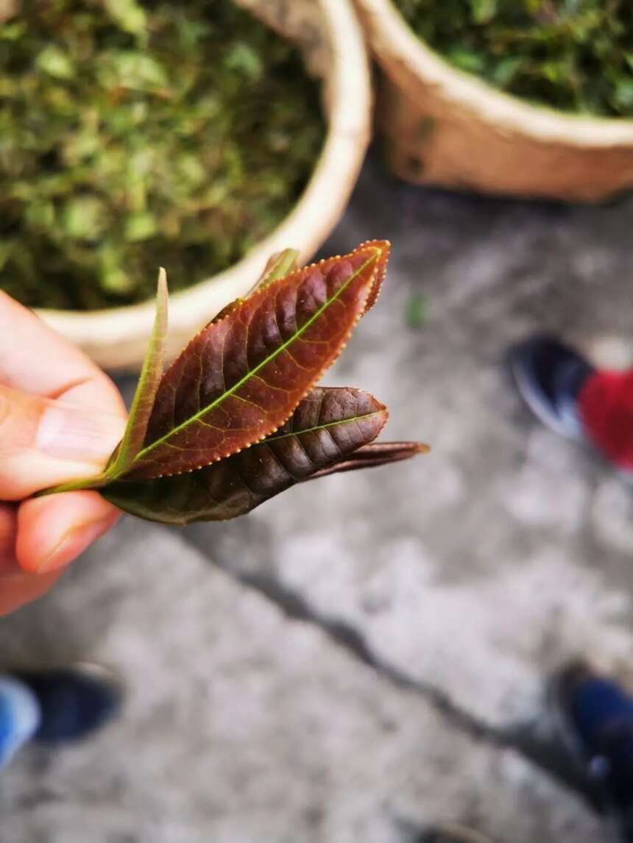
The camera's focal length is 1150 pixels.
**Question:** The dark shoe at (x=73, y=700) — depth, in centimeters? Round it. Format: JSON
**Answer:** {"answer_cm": 164}

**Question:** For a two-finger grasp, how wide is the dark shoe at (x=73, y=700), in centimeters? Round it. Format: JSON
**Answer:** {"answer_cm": 11}

